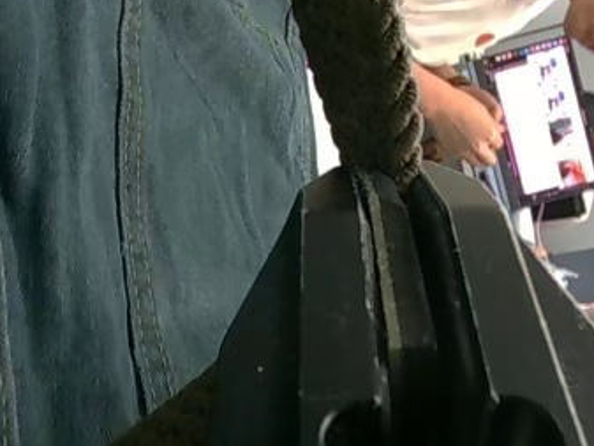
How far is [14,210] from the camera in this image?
0.179 metres

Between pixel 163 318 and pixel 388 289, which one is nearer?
pixel 388 289

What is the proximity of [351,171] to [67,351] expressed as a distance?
121 mm

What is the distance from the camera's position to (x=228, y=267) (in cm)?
28.0

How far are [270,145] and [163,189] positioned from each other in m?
0.105

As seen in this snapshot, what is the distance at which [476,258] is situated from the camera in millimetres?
67

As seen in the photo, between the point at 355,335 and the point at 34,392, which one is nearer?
the point at 355,335

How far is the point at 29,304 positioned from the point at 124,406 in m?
0.041

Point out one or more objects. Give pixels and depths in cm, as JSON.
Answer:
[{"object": "braided belt", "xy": [355, 36], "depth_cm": 8.5}]

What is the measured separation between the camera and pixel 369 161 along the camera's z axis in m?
0.088

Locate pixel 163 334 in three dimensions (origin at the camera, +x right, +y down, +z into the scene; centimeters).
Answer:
(-4.1, 3.4, 22.3)

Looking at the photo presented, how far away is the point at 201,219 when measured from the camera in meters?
0.269

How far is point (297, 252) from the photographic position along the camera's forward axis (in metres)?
0.072

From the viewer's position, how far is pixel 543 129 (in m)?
1.437

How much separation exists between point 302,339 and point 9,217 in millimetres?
136

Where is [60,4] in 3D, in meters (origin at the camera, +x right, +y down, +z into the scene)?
(-0.068, -0.063, 0.199)

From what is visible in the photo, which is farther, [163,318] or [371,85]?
[163,318]

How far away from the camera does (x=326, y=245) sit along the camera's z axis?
0.070 metres
